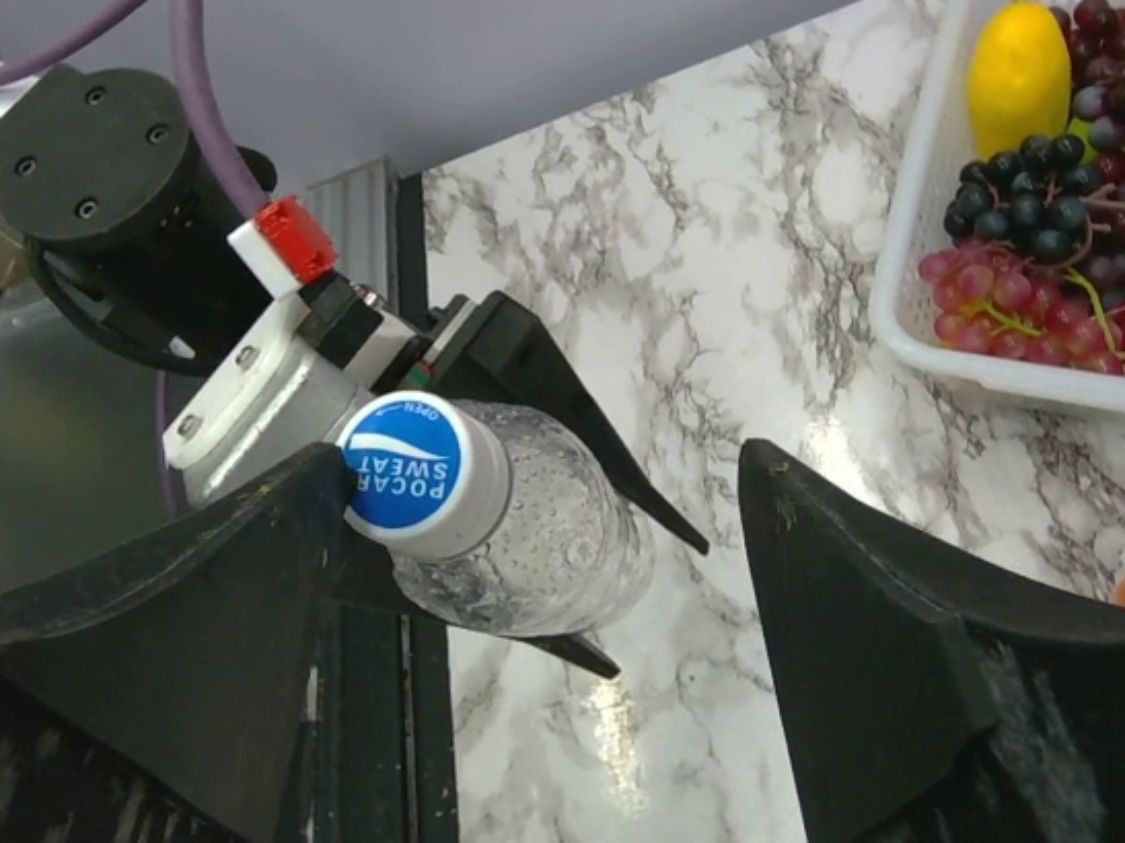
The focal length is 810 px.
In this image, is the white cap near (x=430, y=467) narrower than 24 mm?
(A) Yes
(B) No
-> B
